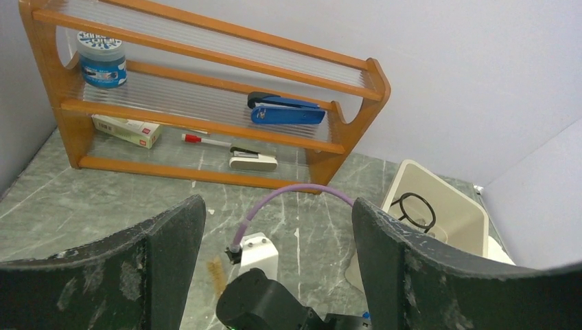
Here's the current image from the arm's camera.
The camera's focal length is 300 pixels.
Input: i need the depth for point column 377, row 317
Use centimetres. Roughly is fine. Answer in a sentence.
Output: The estimated depth of point column 377, row 317 from the camera is 11 centimetres.
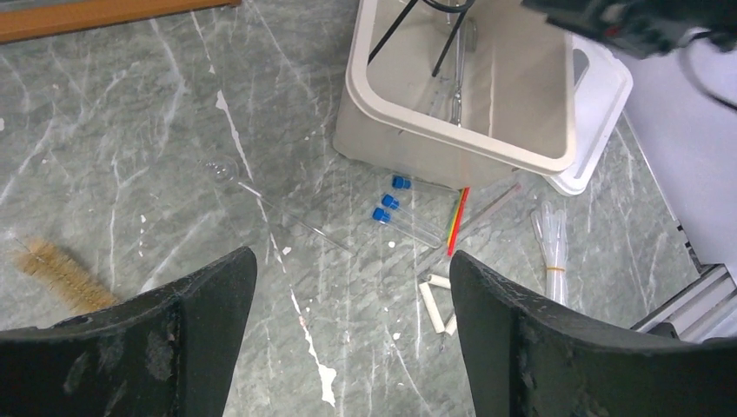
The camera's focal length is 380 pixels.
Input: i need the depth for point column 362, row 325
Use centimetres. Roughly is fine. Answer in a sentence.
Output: The estimated depth of point column 362, row 325 from the camera is 38 centimetres.
